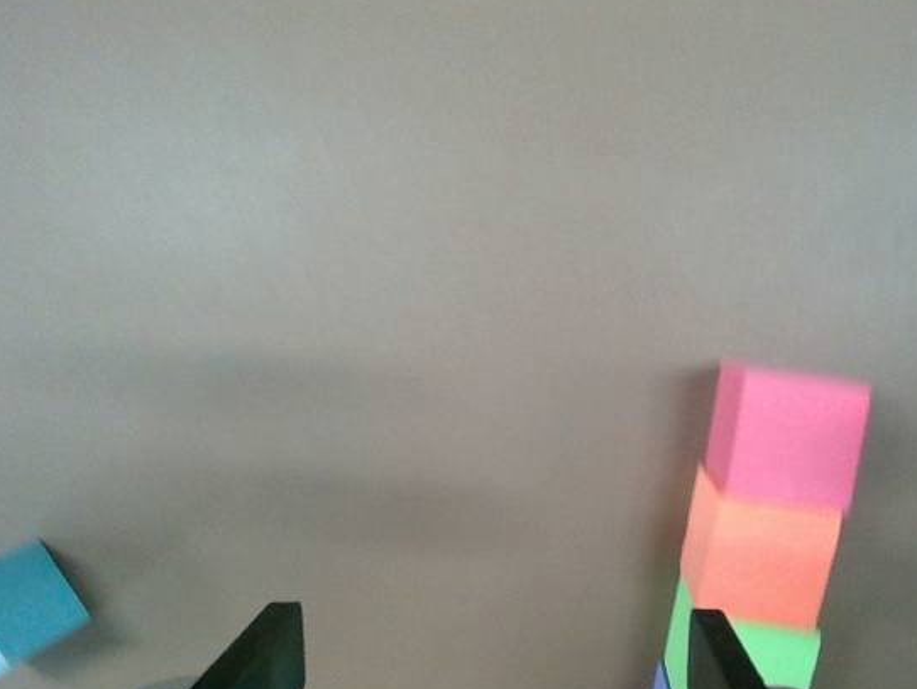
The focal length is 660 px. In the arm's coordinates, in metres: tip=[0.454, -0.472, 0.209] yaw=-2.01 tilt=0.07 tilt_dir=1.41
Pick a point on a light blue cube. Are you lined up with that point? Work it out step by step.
Light blue cube: at (34, 600)
Spot straight below the gripper: (547, 460)
Error right in the image ≈ -0.303 m
Error up in the image ≈ -0.078 m
Image right, in the arm's axes = (cos(yaw), sin(yaw)) = (cos(-2.01), sin(-2.01)) = (-0.425, -0.905)
Image up, in the arm's axes = (-sin(yaw), cos(yaw)) = (0.905, -0.425)
Move = error right * image right + error up * image up = -0.303 * (-0.425, -0.905) + (-0.078) * (0.905, -0.425) = (0.058, 0.307) m
Goal = tip + move = (0.454, -0.472) + (0.058, 0.307) = (0.512, -0.165) m
Length of the move = sqrt(0.058^2 + 0.307^2) = 0.312 m
Lined up (within 0.02 m)? 0.312 >= 0.02, so no
